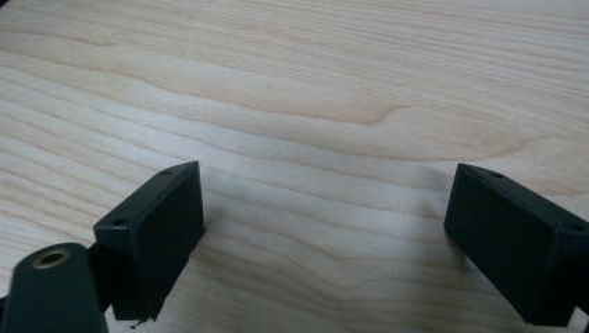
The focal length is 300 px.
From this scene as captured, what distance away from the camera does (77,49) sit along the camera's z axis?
14.0cm

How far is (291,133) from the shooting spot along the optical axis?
11.7 centimetres

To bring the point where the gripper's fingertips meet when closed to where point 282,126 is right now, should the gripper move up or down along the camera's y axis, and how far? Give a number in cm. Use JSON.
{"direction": "up", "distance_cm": 2.2}

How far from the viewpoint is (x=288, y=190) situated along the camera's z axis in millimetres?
106

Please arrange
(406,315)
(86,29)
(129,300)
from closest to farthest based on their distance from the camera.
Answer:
(129,300) → (406,315) → (86,29)

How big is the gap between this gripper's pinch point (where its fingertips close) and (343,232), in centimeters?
2.1

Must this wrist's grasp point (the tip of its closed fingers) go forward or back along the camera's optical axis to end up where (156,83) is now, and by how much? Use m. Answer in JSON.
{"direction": "forward", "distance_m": 0.018}

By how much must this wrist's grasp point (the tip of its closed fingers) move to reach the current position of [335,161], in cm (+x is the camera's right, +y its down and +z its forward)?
(0.6, -0.8, -0.1)

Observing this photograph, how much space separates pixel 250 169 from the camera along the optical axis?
0.362 ft

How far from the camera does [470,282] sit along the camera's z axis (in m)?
0.092

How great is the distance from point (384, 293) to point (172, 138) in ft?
0.304

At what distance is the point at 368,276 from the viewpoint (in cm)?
9.3

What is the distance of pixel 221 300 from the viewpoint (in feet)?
0.295

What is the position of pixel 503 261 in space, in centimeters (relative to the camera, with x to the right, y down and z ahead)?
(4.8, 2.2, 6.9)

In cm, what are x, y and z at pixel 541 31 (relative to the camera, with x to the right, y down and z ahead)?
(11.8, -6.4, 14.3)

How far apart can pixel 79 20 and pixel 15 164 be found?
0.082 m

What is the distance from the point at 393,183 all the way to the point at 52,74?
153mm

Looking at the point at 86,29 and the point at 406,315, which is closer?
the point at 406,315

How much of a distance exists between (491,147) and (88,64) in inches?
6.85

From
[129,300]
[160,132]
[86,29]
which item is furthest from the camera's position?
[86,29]

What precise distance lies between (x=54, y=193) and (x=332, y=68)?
0.118 m

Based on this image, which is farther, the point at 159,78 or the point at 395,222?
the point at 159,78

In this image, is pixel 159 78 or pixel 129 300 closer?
pixel 129 300

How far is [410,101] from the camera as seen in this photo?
124 millimetres

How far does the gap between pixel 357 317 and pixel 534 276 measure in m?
0.046

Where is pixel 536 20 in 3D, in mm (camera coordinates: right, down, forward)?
(119, -72, 147)

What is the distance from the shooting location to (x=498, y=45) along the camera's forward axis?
0.139m
